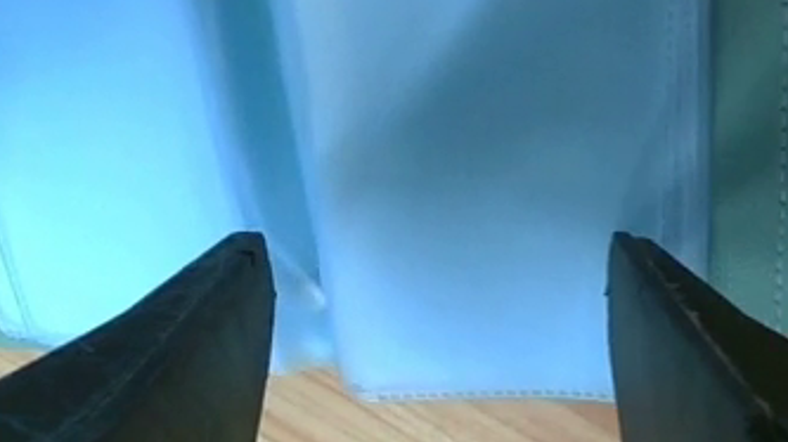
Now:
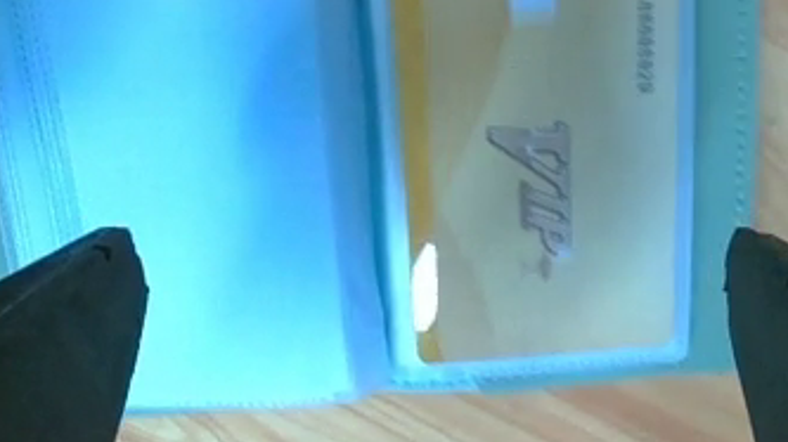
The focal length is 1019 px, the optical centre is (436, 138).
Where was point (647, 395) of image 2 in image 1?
hidden
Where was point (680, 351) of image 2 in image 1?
hidden
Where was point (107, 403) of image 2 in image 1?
on the gripper
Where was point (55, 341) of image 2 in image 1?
on the gripper
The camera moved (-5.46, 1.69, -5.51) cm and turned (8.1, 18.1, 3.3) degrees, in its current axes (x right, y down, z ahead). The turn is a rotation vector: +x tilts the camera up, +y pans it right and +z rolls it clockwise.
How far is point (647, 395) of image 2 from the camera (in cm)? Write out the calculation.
In image 1: hidden, so can't triangulate
Depth by eye ≈ 22.9 cm
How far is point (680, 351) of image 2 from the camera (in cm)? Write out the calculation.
In image 1: hidden, so can't triangulate
Depth by eye ≈ 21.4 cm
